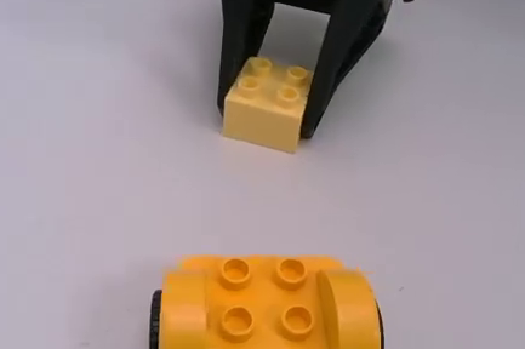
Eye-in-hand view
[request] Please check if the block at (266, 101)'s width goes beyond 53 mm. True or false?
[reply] false
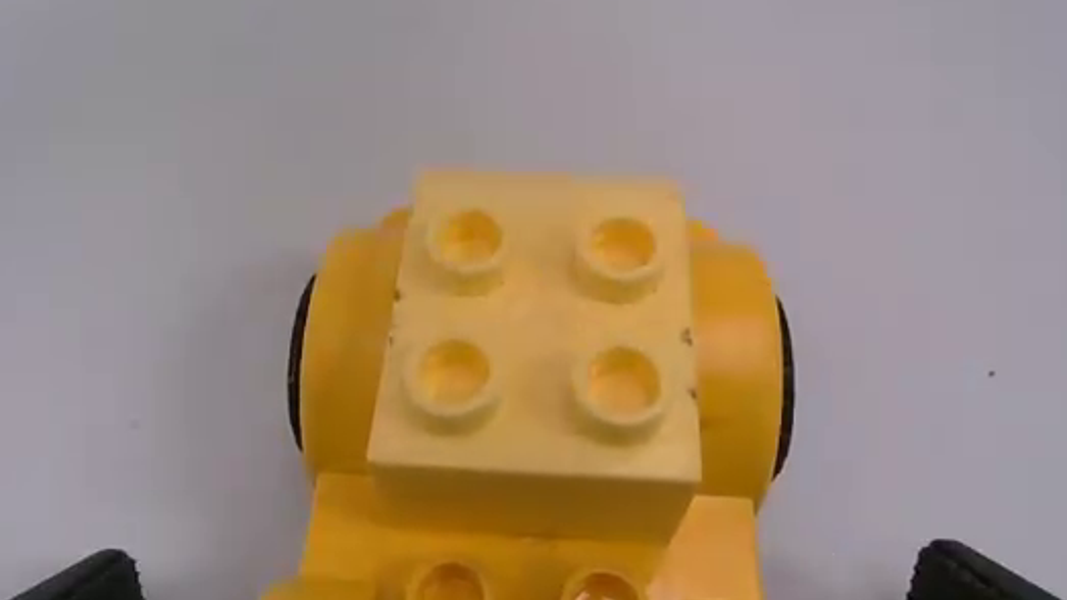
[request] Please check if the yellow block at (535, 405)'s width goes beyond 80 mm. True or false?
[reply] false
